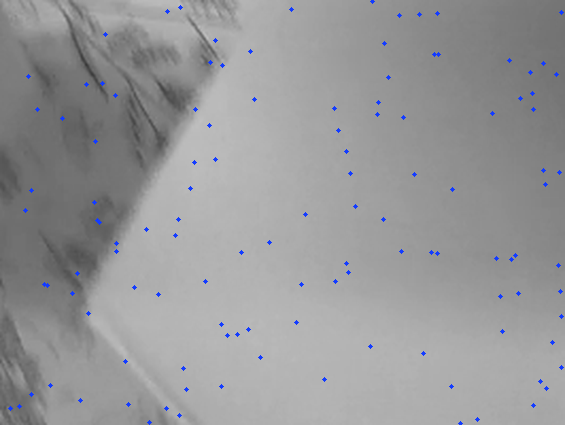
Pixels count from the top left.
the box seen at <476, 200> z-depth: 151 millimetres
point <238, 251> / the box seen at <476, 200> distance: 58 millimetres
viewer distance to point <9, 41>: 185 millimetres
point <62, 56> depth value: 259 millimetres
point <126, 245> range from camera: 203 millimetres
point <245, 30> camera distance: 169 millimetres
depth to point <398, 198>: 160 millimetres
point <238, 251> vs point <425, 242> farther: point <238, 251>
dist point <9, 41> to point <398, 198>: 92 millimetres
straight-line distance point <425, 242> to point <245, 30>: 57 millimetres
